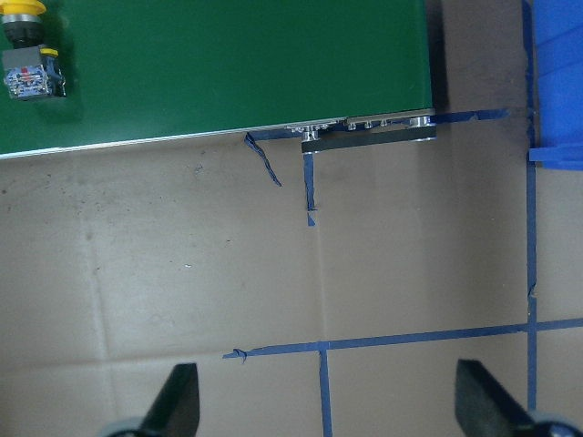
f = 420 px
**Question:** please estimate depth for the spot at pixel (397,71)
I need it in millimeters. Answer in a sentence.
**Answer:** The estimated depth of the spot at pixel (397,71) from the camera is 371 millimeters.

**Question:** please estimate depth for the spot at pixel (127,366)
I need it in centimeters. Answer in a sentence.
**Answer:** The distance from the camera to the spot at pixel (127,366) is 48.0 centimeters.

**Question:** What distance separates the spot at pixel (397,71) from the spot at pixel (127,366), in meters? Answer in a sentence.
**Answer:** Going straight from the spot at pixel (397,71) to the spot at pixel (127,366) covers 0.422 meters.

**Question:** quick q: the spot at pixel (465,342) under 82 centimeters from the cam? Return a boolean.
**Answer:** True

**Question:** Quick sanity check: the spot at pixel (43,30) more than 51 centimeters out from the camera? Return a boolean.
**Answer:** False

